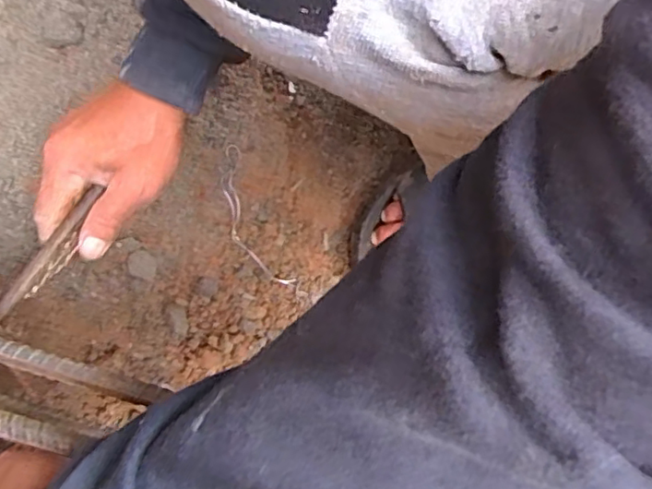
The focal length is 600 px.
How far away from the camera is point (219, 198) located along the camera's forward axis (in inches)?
19.87

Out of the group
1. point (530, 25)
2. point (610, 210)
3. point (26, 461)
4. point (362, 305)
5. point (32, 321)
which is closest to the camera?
point (610, 210)

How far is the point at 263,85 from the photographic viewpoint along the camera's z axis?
0.51 m

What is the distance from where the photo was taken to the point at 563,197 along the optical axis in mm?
89

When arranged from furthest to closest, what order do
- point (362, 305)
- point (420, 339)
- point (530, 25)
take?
point (530, 25), point (362, 305), point (420, 339)

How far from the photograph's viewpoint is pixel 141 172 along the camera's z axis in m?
0.38

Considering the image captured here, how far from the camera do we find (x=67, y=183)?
14.90 inches

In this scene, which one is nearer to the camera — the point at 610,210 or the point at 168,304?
the point at 610,210

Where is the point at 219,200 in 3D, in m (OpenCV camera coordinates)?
(-0.090, -0.037, 0.505)

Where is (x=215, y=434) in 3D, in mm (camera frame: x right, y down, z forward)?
(-28, 48, 152)

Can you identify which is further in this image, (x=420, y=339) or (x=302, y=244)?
(x=302, y=244)

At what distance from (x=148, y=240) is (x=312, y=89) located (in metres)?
0.19

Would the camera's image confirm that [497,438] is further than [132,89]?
No

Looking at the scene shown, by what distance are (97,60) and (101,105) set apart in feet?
0.42

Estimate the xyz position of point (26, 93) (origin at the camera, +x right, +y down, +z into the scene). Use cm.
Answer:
(-25.0, -12.6, 48.9)

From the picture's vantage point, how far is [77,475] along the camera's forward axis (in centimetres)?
21.0

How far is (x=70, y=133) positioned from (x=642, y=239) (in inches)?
14.35

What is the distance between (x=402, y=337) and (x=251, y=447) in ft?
0.16

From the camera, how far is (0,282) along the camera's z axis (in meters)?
0.49

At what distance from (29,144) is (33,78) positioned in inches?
2.14

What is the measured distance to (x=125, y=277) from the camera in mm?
502

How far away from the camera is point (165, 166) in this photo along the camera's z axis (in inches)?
15.33

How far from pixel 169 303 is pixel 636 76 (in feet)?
1.50
